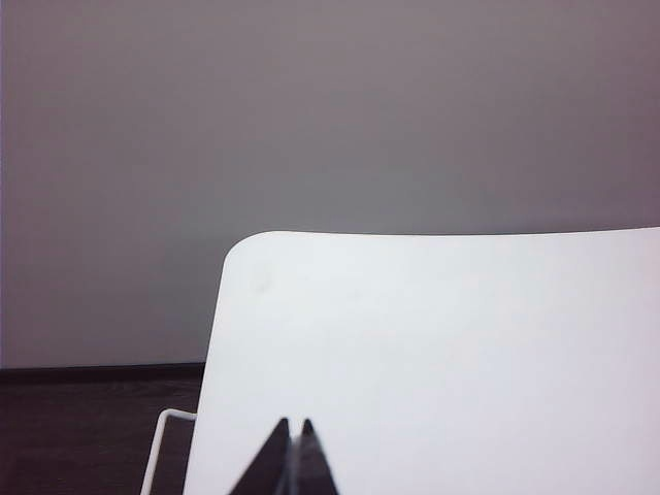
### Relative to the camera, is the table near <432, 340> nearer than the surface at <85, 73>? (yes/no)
Yes.

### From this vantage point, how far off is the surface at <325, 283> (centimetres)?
42.5 cm.

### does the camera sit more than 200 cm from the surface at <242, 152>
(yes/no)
No.

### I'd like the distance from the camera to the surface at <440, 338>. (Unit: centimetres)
37.5 cm.

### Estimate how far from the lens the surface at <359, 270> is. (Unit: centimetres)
43.8 cm.

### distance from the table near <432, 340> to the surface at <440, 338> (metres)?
0.007 m.

